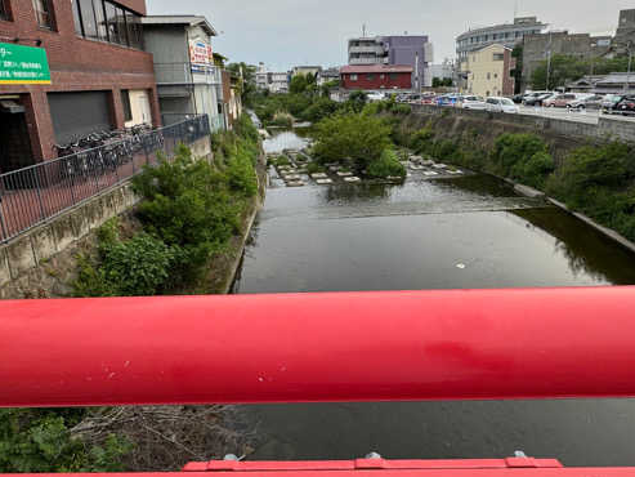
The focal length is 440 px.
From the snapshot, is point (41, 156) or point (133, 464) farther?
point (41, 156)

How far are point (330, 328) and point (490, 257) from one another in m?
14.8

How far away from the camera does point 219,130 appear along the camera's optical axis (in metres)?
21.8

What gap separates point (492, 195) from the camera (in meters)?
22.0

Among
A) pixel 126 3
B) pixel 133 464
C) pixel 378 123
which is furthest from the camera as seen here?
pixel 378 123

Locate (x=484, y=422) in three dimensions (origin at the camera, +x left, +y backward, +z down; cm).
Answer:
(-289, -781, 307)

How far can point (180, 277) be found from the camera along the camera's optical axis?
10.2m

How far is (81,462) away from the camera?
494cm

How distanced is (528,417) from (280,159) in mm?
26350

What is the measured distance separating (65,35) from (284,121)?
46.4m

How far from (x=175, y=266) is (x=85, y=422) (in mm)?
4134

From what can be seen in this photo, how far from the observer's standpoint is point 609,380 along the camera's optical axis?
752 mm

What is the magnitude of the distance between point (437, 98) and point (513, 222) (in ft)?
104

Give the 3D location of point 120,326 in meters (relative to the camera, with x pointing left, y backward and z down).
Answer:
(0.34, -0.85, 0.15)

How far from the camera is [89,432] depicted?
5.99m

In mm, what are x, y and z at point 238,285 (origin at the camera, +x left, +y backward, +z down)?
(2126, -13013, 1213)

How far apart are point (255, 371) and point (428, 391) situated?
0.30m

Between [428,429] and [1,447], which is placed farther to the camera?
[428,429]

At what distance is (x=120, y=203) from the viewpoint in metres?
9.73

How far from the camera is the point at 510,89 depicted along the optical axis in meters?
52.4

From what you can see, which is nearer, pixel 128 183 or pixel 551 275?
pixel 128 183

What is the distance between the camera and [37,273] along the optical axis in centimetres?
725

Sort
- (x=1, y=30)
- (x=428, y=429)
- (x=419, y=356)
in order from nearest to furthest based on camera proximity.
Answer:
(x=419, y=356)
(x=428, y=429)
(x=1, y=30)
